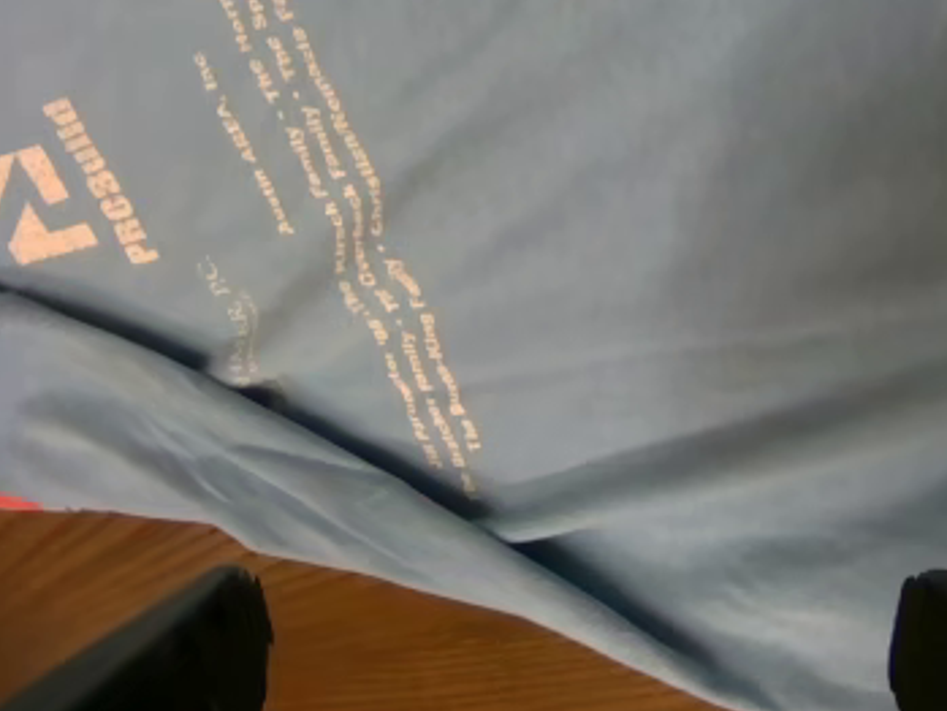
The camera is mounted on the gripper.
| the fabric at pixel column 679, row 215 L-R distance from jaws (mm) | 24 to the right |
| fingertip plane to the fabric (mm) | 135 |
